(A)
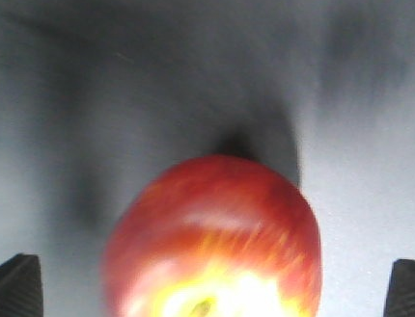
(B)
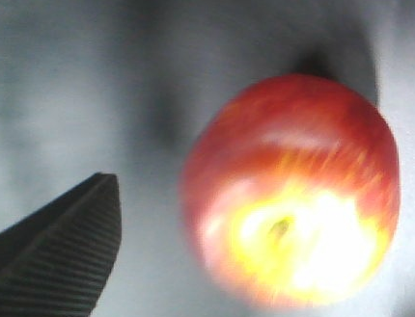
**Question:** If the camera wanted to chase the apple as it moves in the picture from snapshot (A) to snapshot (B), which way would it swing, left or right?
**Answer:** right

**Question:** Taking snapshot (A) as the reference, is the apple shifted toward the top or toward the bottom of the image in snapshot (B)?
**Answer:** toward the top

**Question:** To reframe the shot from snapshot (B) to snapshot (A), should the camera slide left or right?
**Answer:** right

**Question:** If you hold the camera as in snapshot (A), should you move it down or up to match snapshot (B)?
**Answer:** down

